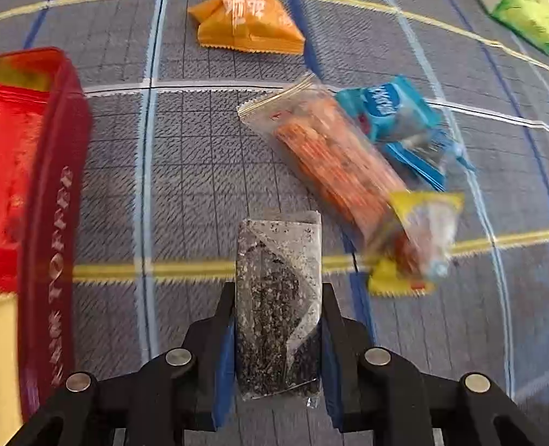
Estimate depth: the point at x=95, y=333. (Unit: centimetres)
13.5 cm
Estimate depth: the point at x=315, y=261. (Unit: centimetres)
10.2 cm
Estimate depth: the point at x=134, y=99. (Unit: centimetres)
17.5 cm
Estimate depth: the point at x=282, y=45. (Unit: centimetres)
18.6 cm
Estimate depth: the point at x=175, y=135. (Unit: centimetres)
17.2 cm
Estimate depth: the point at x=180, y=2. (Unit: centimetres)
20.7 cm
